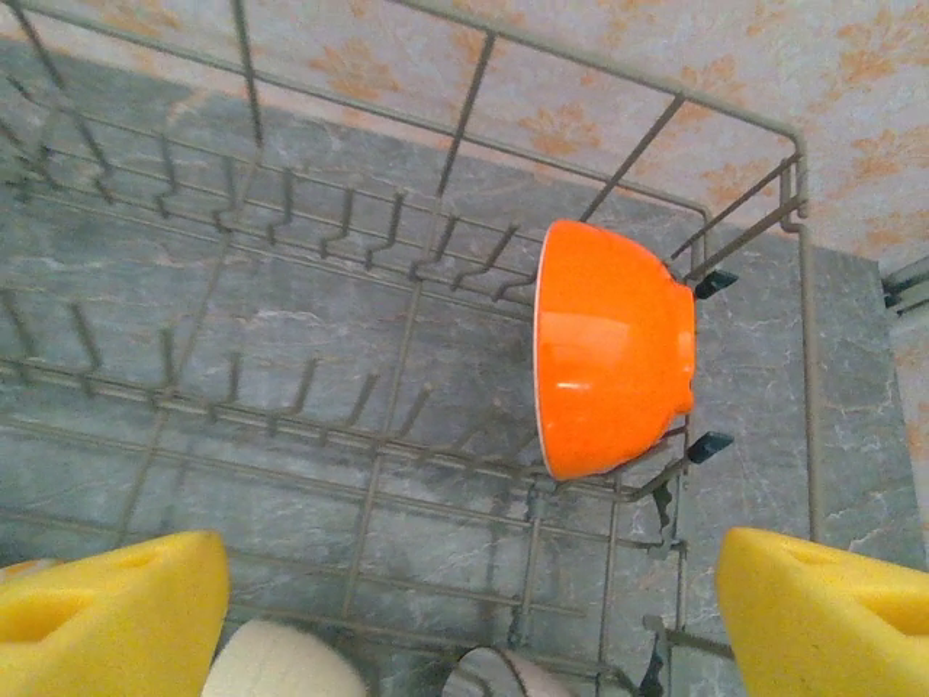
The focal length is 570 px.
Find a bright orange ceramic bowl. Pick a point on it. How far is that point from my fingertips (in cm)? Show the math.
Where the fingertips would meet: pixel (472, 557), depth ~ 9.3 cm
Bright orange ceramic bowl: pixel (614, 318), depth ~ 21.5 cm
Forward = object depth - fingertip depth = 21.5 - 9.3 = 12.2 cm
Right of the fingertips ~ 5.4 cm
Down from the fingertips ~ -4.5 cm
Straight-line distance = sqrt(forward**2 + right**2 + down**2) = sqrt(12.2**2 + 5.4**2 + (-4.5)**2) = 14.1 cm
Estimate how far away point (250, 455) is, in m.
0.314
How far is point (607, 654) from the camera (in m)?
0.321
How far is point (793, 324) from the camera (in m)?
0.435
